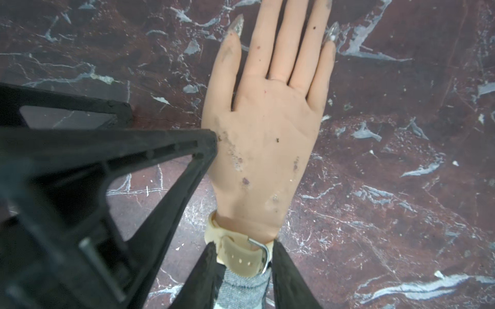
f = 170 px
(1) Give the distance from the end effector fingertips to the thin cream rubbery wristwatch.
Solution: 1.5 centimeters
